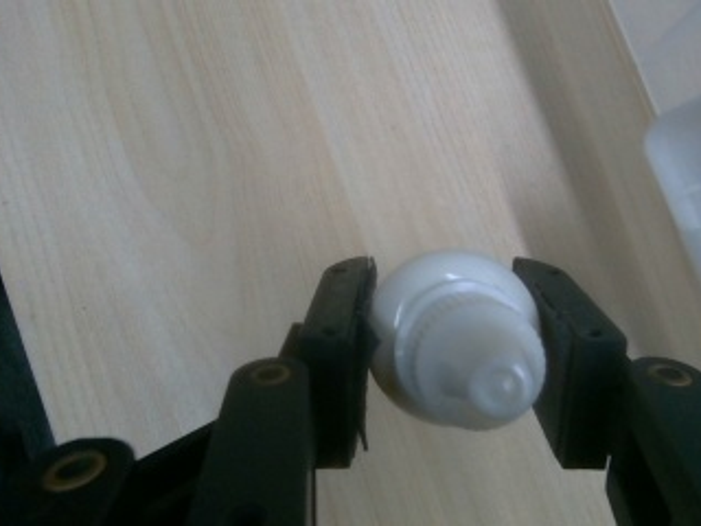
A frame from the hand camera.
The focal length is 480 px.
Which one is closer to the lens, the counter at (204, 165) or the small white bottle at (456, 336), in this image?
The small white bottle.
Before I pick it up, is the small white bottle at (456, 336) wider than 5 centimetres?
Nope.
